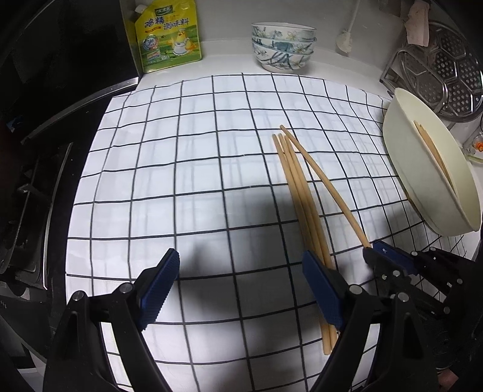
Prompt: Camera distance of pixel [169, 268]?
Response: 97 mm

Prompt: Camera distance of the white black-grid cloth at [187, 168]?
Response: 184 mm

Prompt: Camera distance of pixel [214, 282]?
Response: 142 mm

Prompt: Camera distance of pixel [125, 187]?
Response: 170 mm

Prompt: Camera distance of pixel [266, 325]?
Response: 128 mm

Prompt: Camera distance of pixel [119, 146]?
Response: 190 mm

